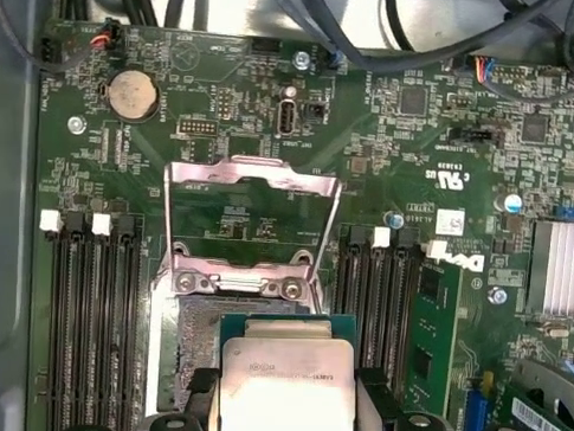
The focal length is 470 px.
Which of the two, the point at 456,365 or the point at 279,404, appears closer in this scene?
the point at 279,404

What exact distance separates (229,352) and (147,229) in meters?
0.076

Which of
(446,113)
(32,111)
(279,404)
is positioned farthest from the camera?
(446,113)

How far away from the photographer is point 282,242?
0.210 meters

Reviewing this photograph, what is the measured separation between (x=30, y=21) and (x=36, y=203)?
0.075 metres

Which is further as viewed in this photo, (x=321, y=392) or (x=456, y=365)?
(x=456, y=365)

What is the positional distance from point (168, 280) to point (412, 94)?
5.33 inches

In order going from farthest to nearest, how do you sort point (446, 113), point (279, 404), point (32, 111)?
point (446, 113) → point (32, 111) → point (279, 404)

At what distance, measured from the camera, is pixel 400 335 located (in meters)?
0.216

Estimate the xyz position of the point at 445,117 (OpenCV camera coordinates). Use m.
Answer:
(0.071, -0.044, 0.214)

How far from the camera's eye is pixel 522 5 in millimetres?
198

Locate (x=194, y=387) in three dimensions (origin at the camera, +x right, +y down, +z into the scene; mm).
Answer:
(-27, 50, 135)

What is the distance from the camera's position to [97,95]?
195 mm

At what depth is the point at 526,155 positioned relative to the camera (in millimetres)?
220

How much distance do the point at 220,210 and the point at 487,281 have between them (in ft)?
0.418

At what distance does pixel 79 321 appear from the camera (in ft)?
0.658

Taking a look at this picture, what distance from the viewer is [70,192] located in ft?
0.649

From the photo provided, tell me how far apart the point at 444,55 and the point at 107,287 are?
0.177 meters

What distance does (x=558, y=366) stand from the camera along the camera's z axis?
231mm

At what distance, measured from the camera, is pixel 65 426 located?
0.204m

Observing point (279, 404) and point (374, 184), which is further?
point (374, 184)

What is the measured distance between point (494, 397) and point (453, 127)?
0.121m

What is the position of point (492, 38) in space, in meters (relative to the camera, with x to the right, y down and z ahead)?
(0.087, -0.075, 0.200)
